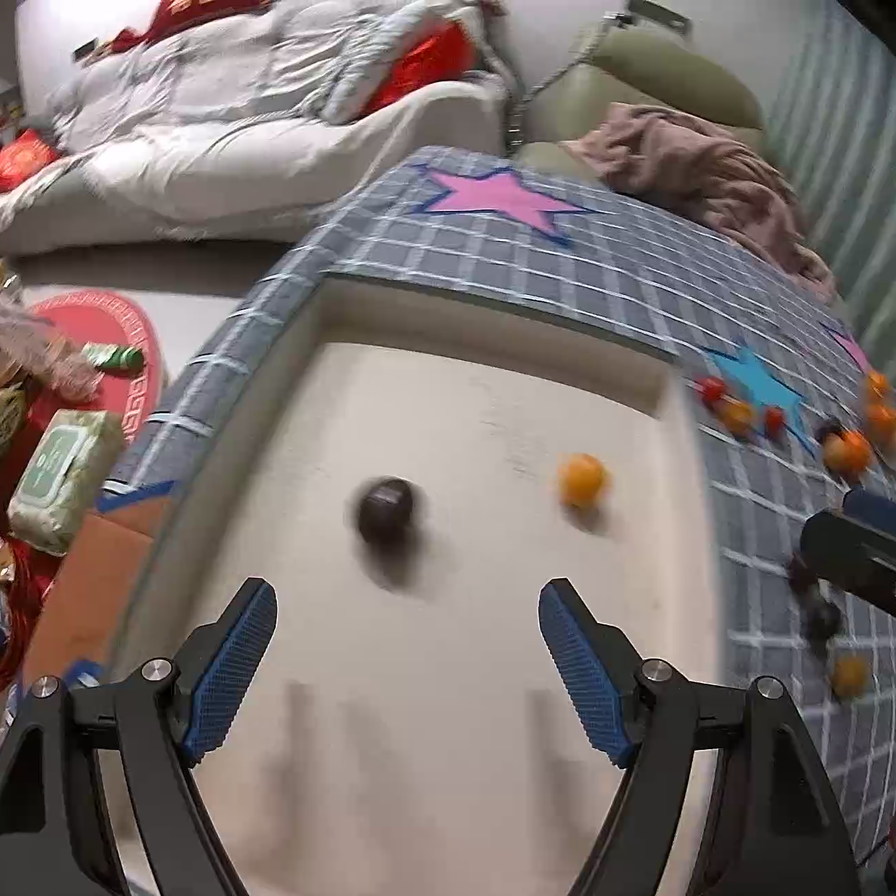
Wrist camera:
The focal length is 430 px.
Side to side, the width of the dark purple round fruit near (385, 505) is about 2.0 centimeters.
Between the orange fruit near (584, 477) and the pink blanket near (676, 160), the one lying at greater depth is the pink blanket.
